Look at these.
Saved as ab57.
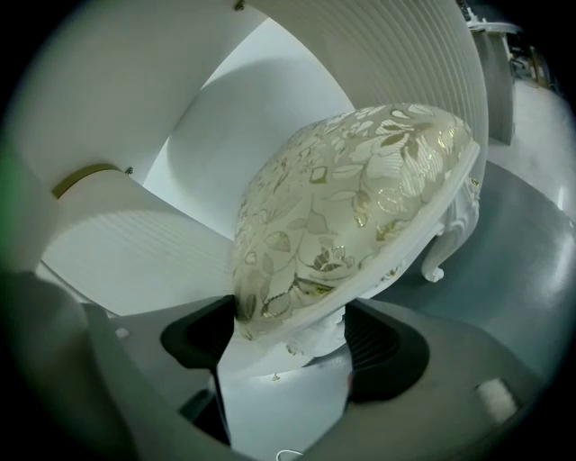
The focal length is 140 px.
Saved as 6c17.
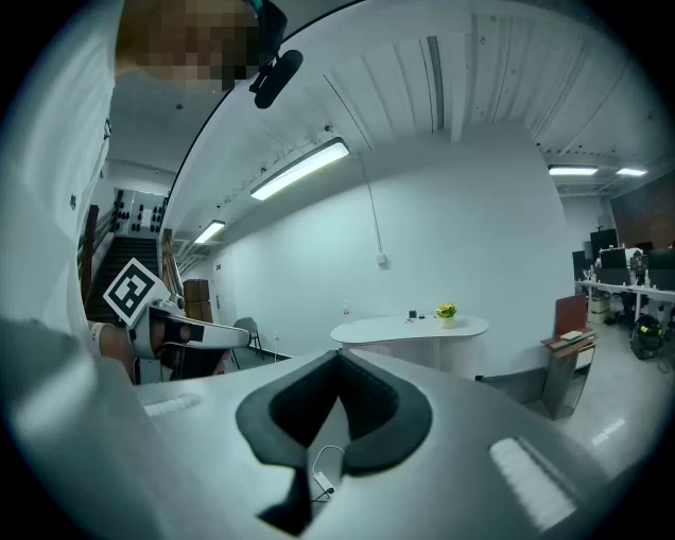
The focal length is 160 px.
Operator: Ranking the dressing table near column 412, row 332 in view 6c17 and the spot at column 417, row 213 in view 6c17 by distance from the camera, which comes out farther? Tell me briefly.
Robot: The spot at column 417, row 213 in view 6c17 is more distant.
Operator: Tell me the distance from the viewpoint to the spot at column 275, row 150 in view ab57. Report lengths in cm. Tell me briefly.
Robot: 42.9 cm from the camera.
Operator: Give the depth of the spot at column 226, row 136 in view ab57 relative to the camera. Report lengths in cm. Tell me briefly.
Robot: Depth: 37.1 cm.
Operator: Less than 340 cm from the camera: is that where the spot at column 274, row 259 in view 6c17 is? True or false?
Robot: True
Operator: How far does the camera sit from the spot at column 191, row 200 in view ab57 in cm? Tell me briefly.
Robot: Roughly 46.2 cm from the viewpoint.
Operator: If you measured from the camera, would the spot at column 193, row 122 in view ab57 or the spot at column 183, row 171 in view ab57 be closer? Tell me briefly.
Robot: the spot at column 193, row 122 in view ab57
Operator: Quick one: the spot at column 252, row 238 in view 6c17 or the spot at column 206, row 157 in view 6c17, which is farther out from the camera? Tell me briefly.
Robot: The spot at column 252, row 238 in view 6c17 lies farther out.
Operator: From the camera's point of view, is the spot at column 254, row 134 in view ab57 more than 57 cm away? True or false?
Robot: False
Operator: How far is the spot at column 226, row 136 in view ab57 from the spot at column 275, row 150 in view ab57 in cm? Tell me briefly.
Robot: Roughly 17.3 cm.
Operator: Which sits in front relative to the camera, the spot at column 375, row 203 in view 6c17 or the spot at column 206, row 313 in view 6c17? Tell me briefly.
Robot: Closer: the spot at column 206, row 313 in view 6c17
